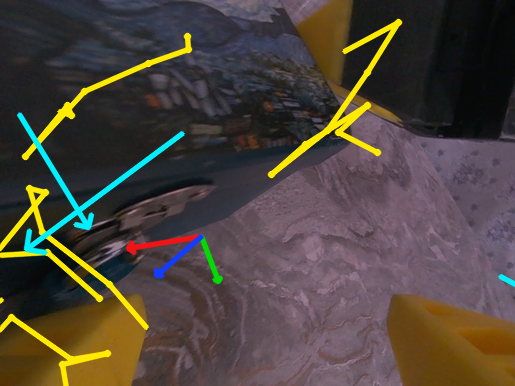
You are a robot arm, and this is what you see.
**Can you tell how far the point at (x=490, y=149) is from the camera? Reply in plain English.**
Measured from the camera, the point at (x=490, y=149) is 21.5 inches away.

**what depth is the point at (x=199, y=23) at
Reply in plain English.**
From the viewpoint of this photo, the point at (x=199, y=23) is 3.1 inches away.

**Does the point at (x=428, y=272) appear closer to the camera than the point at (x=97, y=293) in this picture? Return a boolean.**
False

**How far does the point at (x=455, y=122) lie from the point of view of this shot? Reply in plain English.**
Seen from the camera, the point at (x=455, y=122) lies at a depth of 4.9 inches.

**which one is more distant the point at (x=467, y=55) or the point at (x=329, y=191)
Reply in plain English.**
Between the point at (x=467, y=55) and the point at (x=329, y=191), the more distant from the lens is the point at (x=329, y=191).

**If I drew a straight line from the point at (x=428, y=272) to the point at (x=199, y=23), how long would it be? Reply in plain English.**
The direct distance between the point at (x=428, y=272) and the point at (x=199, y=23) works out to 12.5 inches.

